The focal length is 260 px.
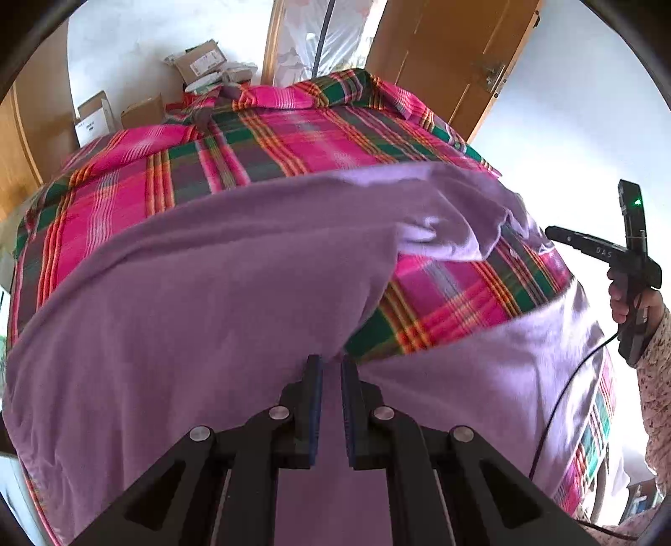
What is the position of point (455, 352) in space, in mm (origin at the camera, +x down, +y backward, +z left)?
(43, -172, -91)

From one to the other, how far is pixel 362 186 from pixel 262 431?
0.768ft

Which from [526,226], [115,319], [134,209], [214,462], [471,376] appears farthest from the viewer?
[526,226]

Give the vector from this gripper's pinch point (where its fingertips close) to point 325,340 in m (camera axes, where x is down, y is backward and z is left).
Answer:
(-0.010, -0.008, 0.004)

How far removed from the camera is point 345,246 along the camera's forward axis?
0.163 metres

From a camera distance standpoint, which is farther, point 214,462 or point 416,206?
point 416,206

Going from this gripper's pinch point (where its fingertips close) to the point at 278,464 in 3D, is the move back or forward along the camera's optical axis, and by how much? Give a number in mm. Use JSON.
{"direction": "back", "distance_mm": 68}

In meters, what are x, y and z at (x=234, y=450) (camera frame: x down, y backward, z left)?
(0.045, -0.061, 0.029)

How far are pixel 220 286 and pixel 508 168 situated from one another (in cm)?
155.2

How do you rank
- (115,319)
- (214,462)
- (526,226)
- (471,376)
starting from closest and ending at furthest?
(214,462)
(115,319)
(471,376)
(526,226)

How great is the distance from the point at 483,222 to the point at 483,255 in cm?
4.5

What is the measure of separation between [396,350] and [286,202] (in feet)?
0.486

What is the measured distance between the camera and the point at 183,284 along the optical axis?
147 mm

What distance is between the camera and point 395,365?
16.0cm

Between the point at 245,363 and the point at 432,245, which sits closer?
the point at 245,363

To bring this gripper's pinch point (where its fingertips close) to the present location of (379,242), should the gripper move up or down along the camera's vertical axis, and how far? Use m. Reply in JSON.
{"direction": "up", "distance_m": 0.070}

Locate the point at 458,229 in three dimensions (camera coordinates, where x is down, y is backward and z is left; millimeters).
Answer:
(-67, -234, -128)

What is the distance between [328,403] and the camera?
13.3 cm

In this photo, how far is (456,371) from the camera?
16.2 cm

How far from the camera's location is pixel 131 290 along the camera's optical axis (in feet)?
0.456

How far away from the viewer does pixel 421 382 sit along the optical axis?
0.509 feet

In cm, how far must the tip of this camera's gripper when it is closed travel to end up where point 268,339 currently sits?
3.8

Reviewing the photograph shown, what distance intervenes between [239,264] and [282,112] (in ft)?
1.037

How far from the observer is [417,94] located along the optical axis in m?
1.077

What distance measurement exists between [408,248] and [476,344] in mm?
96

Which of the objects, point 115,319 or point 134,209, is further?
point 134,209

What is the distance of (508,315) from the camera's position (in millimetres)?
215
